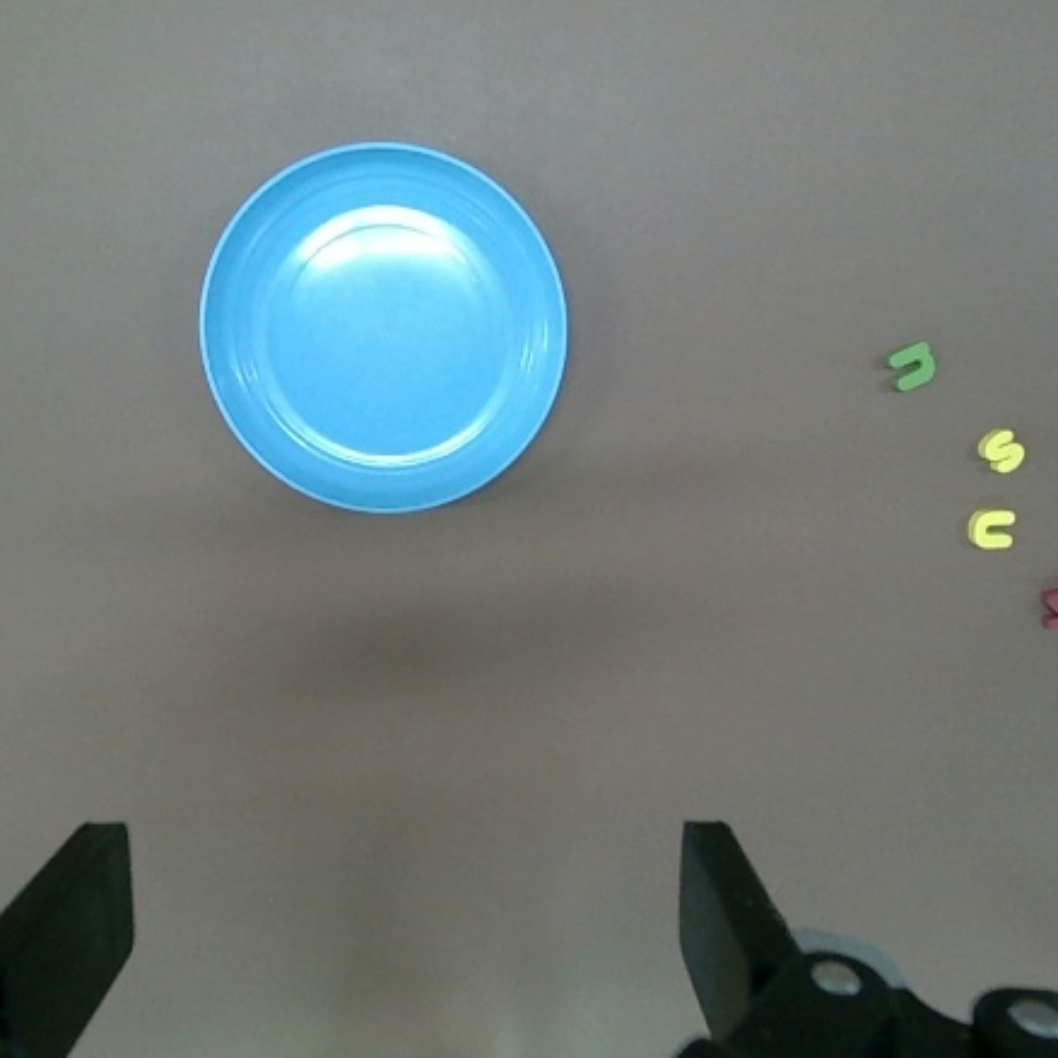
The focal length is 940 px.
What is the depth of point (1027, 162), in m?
0.517
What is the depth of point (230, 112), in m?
0.498
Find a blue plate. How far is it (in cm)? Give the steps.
Pixel: (381, 316)
Edge pixels: (383, 143), (383, 512)
Span in the image = 512 − 143 = 369 px
Actual span ≈ 19.6 cm
Distance from the camera = focal length × actual span / span in the image = 940 × 19.6 / 369 = 49.9 cm
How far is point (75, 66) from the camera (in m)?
0.490
